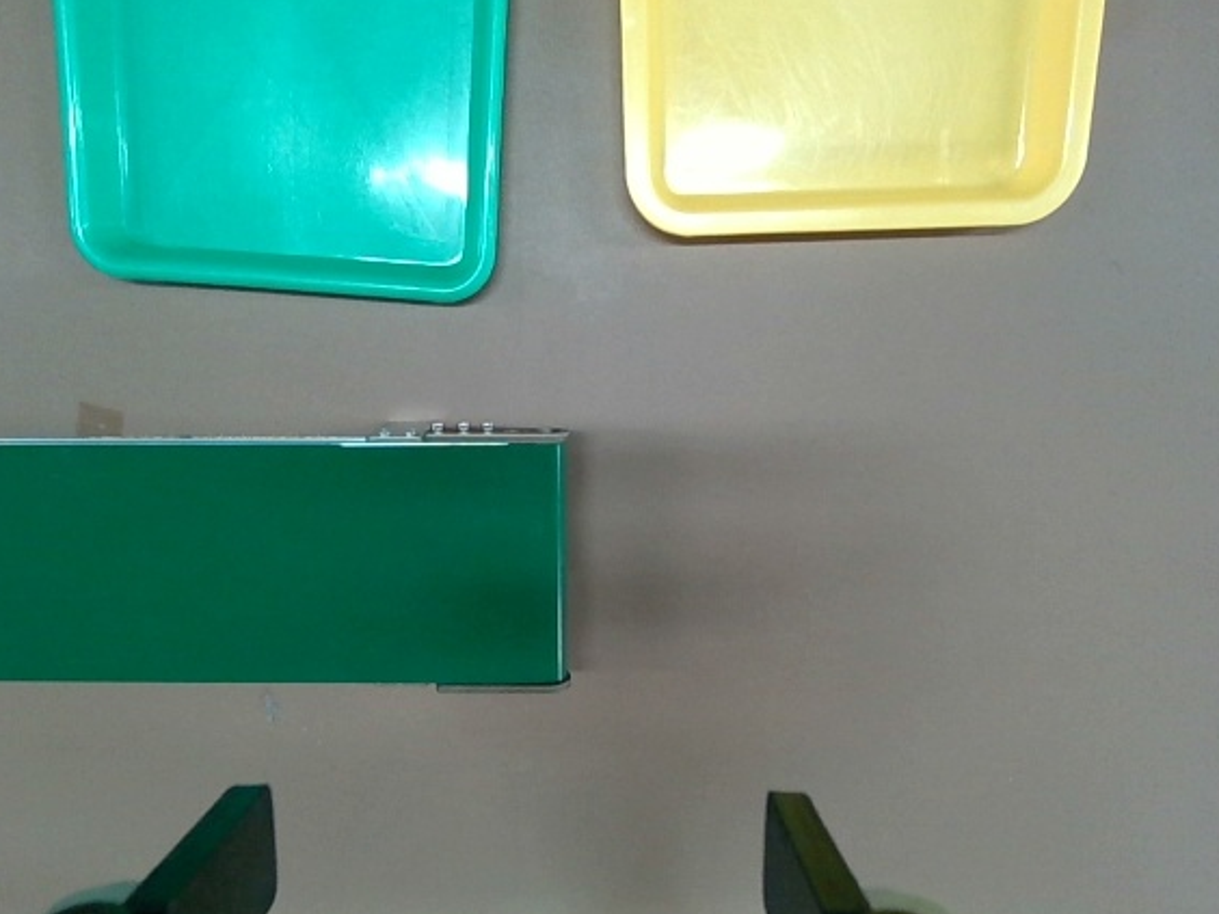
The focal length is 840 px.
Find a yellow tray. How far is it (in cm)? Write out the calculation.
Location: (785, 106)
Opposite edges: (625, 111), (1090, 111)
Span in the image = 1090 − 625 = 465 px
True span ≈ 26.6 cm
Depth = focal length × true span / span in the image = 840 × 26.6 / 465 = 48.1 cm
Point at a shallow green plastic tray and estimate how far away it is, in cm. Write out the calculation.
Location: (266, 137)
Opposite edges: (65, 144), (498, 144)
Span in the image = 498 − 65 = 433 px
True span ≈ 25.3 cm
Depth = focal length × true span / span in the image = 840 × 25.3 / 433 = 49.1 cm
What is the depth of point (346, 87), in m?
0.496
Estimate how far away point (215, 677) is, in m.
0.511
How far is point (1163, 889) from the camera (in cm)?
62.7
